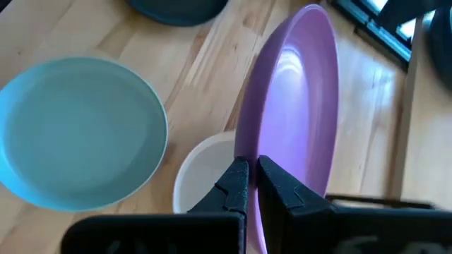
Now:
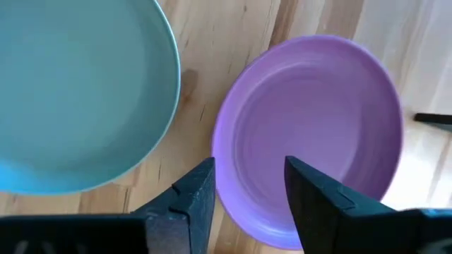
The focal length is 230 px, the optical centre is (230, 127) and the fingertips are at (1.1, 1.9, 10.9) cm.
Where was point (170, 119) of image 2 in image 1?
[157, 165]
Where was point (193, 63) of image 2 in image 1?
[174, 137]
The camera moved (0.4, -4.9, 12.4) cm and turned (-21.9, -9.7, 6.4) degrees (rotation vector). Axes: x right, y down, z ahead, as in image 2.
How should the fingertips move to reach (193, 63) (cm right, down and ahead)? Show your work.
Same point in image 1: (174, 137)
Lens distortion: small, but the shift is too small to rely on once the turn is undone
Estimated depth ≈ 20.2 cm
Right of the camera = (x - centre x) · depth / focal length = (193 - 230) · 20.2 / 230 = -3.2 cm
Down from the camera = (y - centre y) · depth / focal length = (63 - 127) · 20.2 / 230 = -5.6 cm
From the fingertips = (right, down, depth) - fingertips = (-3.2, -5.6, 20.2) - (1.1, 1.9, 10.9) = (-4.3, -7.5, 9.3) cm
Between the fingers? no
